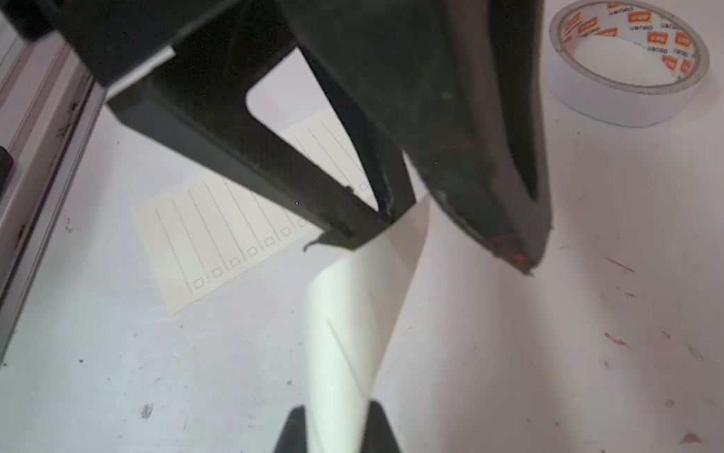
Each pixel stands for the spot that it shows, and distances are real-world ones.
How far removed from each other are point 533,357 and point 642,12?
0.773ft

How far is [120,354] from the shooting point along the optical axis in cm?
22.2

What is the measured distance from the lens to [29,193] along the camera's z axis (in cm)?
27.1

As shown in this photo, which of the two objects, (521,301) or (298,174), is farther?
(521,301)

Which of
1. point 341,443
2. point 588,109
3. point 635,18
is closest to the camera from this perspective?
point 341,443

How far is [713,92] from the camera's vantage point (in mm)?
304

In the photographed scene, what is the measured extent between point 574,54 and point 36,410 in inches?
13.85

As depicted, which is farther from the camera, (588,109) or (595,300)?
(588,109)

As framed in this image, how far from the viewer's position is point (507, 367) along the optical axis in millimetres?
219

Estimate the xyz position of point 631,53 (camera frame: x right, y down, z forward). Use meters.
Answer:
(0.175, -0.106, 0.303)

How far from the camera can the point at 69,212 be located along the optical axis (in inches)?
10.35

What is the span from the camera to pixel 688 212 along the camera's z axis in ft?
0.848

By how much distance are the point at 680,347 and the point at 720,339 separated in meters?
0.019

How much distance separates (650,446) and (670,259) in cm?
8.6

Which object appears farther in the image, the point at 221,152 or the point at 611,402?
the point at 611,402

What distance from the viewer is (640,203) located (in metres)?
0.262

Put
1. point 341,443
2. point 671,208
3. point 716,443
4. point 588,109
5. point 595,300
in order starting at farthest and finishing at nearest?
point 588,109
point 671,208
point 595,300
point 716,443
point 341,443

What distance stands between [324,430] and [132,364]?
0.169 metres

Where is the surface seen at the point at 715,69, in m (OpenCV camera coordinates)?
(0.236, -0.099, 0.316)

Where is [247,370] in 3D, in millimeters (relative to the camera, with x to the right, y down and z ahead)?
(-52, 59, 218)

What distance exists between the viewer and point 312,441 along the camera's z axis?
8.5 cm

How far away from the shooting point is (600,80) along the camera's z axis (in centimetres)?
27.7

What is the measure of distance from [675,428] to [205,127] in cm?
21.7
